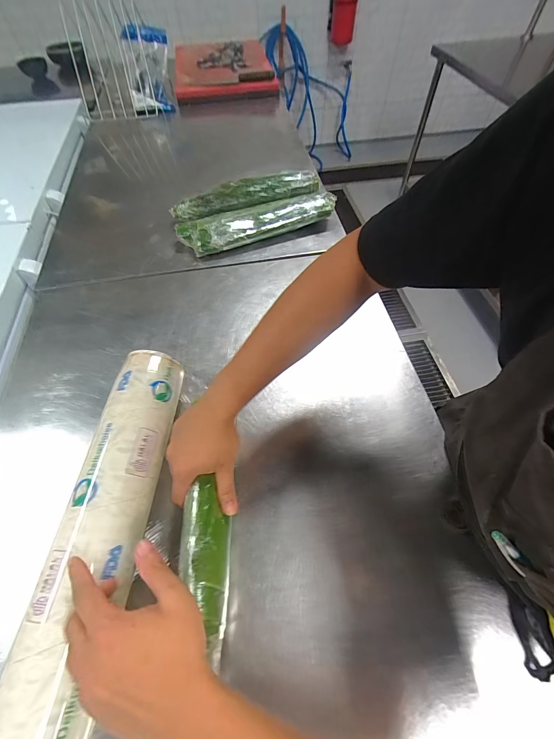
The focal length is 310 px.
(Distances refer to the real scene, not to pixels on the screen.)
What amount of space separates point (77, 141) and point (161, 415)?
5.223 ft

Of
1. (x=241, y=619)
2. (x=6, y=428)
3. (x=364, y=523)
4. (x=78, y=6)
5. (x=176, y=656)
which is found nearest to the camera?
(x=176, y=656)

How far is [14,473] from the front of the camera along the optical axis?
47.9 centimetres

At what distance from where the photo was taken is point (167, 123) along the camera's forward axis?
4.186ft

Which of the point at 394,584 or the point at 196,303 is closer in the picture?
the point at 394,584

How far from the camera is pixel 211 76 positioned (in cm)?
141.0

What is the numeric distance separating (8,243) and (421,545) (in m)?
1.161

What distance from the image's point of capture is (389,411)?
19.64 inches

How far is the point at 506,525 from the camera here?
0.920 ft

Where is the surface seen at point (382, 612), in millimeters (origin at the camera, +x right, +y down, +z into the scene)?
(124, 285, 365)

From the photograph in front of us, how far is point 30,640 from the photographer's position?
0.287 m

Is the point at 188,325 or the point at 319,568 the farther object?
the point at 188,325

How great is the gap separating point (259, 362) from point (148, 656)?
27.4cm

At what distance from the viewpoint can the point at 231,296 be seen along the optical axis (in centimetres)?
64.8

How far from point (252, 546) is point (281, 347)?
0.260 meters

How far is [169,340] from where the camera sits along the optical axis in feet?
1.913

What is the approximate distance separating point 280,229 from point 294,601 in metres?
0.695

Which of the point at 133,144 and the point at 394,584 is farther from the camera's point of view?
the point at 133,144

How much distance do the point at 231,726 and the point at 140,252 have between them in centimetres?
79.8

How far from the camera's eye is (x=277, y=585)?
37.8 cm

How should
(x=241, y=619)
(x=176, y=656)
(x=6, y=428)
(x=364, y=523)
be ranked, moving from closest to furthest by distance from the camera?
1. (x=176, y=656)
2. (x=241, y=619)
3. (x=364, y=523)
4. (x=6, y=428)

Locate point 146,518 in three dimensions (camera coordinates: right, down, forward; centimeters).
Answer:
(-15.6, 17.8, 37.2)

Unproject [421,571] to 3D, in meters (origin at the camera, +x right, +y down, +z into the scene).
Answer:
(0.177, 0.249, 0.383)
